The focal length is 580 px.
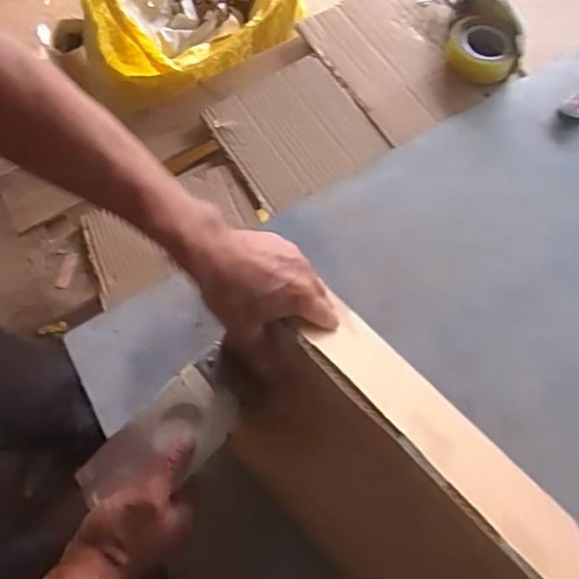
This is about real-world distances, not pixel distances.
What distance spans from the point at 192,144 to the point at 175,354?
282mm

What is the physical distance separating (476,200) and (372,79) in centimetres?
22.5

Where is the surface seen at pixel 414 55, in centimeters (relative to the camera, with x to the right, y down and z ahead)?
(18.5, -35.1, 82.4)

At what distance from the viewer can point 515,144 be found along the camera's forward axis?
79.3 cm

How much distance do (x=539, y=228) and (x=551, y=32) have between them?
0.367 m

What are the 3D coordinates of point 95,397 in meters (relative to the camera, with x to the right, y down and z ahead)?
(-0.210, 0.104, 0.653)

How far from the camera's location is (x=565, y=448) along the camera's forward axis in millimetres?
710

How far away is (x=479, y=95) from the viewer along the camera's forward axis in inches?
32.21

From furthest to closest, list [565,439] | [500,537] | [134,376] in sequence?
[565,439] → [134,376] → [500,537]

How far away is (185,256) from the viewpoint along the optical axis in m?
0.441

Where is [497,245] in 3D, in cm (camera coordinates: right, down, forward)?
(24.4, -6.4, 72.6)

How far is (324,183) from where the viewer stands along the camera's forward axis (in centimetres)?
75.2

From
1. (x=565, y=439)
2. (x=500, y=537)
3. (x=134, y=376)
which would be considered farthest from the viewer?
(x=565, y=439)

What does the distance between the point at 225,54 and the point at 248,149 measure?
155 mm

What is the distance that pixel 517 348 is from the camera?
71.8 cm

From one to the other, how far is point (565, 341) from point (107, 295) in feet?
1.722

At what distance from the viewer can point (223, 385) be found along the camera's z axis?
568 mm

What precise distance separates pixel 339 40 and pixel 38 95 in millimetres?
577

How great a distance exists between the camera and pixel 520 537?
51.2 cm

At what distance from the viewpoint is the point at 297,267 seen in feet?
1.632

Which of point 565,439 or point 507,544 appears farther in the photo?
point 565,439

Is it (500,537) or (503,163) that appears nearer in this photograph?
(500,537)
